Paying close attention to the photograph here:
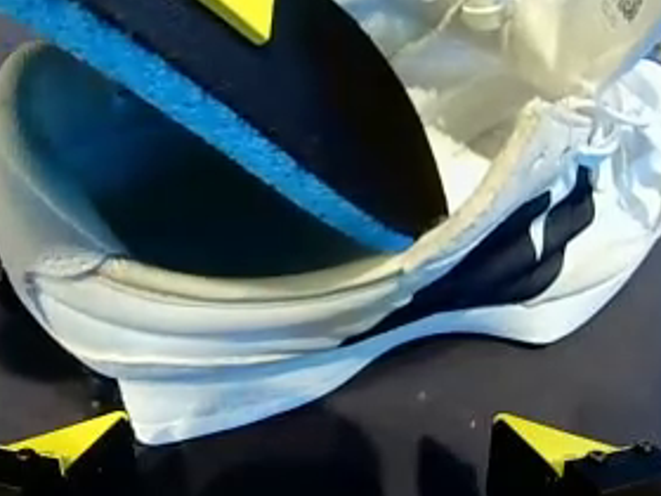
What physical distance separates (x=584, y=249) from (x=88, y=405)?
0.615ft

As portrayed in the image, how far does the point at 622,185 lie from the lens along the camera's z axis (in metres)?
0.159

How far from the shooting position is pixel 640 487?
0.063 meters

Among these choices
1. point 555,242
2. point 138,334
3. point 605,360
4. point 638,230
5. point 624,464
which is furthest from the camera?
point 605,360

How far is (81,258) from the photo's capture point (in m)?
0.091

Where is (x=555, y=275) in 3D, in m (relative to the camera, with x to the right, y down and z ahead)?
(0.077, 0.010, 0.158)

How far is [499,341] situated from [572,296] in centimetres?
3.5

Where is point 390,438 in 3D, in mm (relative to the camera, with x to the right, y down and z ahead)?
(22, 68, 168)

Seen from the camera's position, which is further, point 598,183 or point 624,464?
point 598,183

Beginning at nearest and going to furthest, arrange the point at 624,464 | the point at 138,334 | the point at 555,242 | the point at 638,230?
1. the point at 624,464
2. the point at 138,334
3. the point at 555,242
4. the point at 638,230

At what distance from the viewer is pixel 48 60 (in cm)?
9.0

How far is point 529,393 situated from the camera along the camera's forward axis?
0.180 m

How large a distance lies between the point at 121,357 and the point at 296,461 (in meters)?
0.078

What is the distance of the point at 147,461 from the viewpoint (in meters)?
0.156

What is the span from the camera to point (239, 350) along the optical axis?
116 mm

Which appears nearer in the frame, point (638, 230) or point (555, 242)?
point (555, 242)

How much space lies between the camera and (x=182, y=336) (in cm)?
10.6

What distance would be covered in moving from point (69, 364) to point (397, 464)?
0.418ft

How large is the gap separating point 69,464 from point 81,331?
0.040 m

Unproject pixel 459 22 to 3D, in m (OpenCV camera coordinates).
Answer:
(0.040, -0.068, 0.138)

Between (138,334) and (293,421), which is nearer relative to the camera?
(138,334)

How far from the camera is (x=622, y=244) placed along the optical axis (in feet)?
0.545

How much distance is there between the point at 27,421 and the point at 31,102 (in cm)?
13.1
